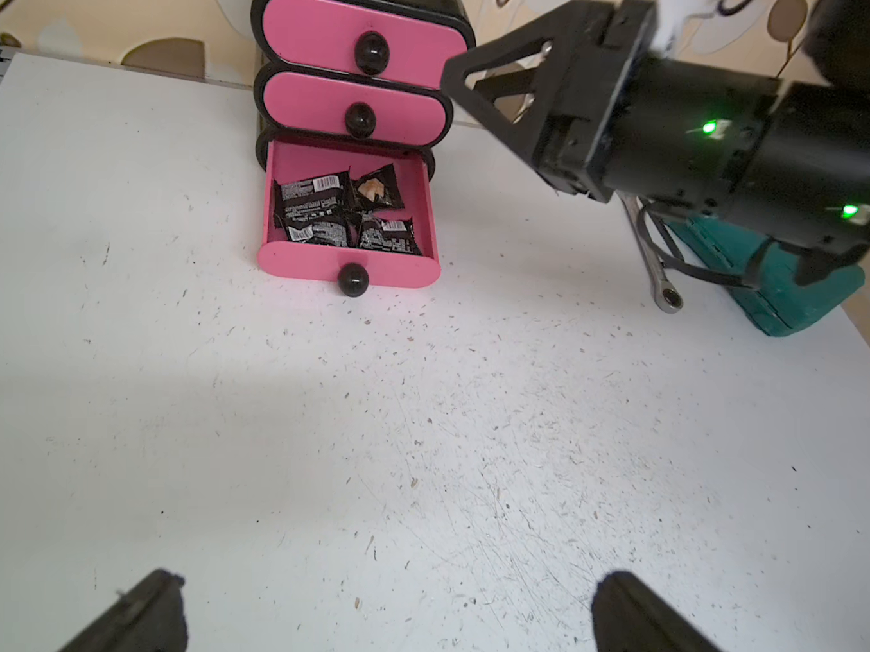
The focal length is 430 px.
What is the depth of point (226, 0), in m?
0.50
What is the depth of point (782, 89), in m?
0.18
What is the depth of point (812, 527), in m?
0.43
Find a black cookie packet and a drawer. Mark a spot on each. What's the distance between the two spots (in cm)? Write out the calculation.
Black cookie packet: at (384, 233), depth ≈ 44.3 cm
Drawer: at (311, 100), depth ≈ 40.6 cm
Gap in the image plane ≈ 12.9 cm
Depth gap = 44.3 - 40.6 = 3.7 cm
Total distance = √(gap in the image plane² + depth gap²) = √(12.9² + 3.7²) = 13.4 cm
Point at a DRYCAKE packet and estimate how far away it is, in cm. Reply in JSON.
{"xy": [320, 196], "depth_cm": 43.4}
